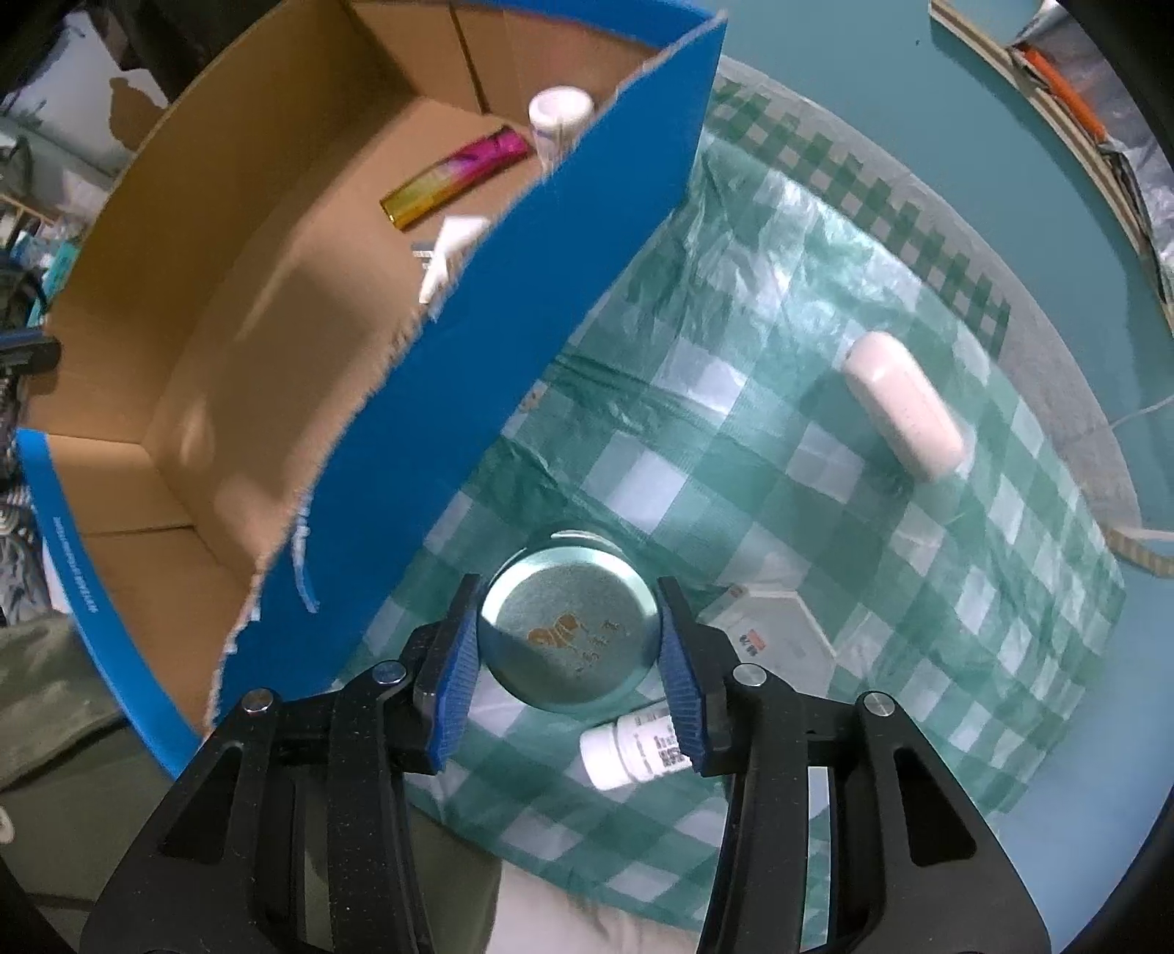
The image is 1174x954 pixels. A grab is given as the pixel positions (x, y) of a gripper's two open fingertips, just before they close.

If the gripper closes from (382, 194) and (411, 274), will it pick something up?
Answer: No

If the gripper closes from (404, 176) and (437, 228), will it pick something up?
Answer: Yes

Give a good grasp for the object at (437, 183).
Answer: [[439, 156], [476, 201]]

